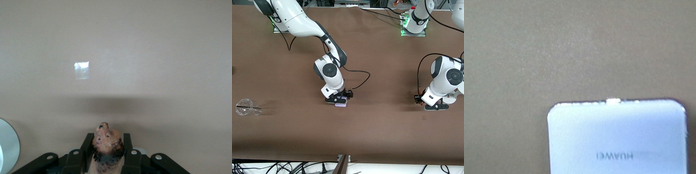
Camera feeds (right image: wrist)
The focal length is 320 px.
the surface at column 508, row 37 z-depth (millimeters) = 197
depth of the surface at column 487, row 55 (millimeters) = 200
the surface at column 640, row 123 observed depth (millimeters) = 160
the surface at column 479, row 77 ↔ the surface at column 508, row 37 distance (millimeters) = 31
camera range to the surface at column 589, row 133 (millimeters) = 166
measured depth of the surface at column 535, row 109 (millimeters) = 192
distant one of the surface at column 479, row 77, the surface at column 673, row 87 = surface at column 479, row 77
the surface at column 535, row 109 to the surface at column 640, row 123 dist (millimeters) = 66
